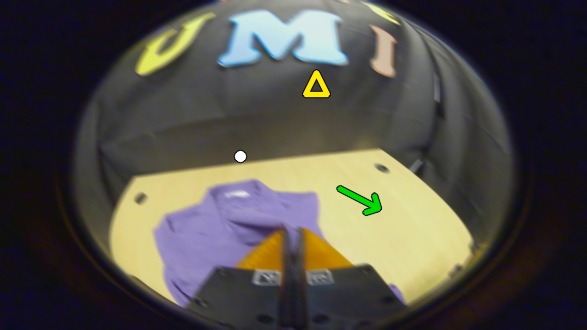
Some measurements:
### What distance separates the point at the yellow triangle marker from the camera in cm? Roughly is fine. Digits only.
39

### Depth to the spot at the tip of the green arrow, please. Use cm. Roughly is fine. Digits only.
33

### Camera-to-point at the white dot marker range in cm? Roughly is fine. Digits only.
50

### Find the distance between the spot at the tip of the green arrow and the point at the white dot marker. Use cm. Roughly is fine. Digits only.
47

